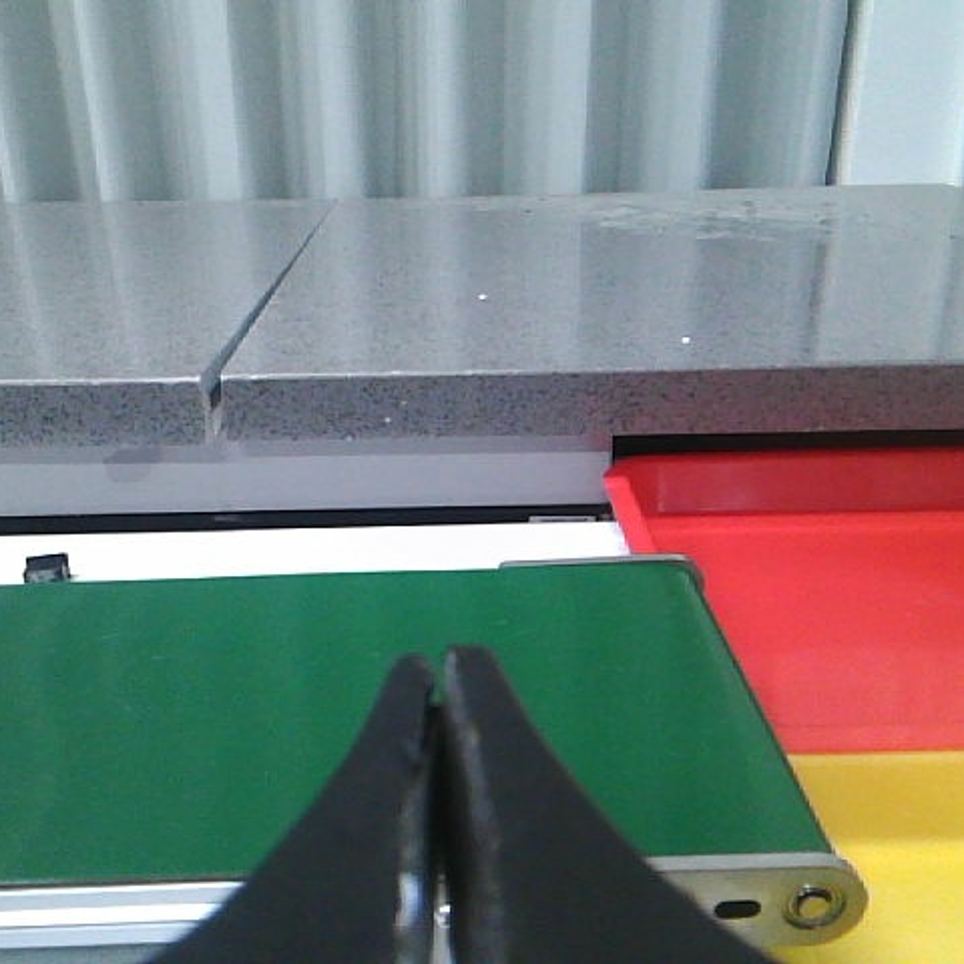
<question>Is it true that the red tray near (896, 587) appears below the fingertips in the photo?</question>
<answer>No.</answer>
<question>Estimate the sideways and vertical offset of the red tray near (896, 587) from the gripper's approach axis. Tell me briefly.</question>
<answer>Shift 22.4 centimetres to the right and 16.2 centimetres down.</answer>
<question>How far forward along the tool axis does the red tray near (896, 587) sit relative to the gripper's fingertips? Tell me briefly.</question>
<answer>Approx. 34.4 centimetres.</answer>
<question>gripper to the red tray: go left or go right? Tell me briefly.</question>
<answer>Right, I think.</answer>
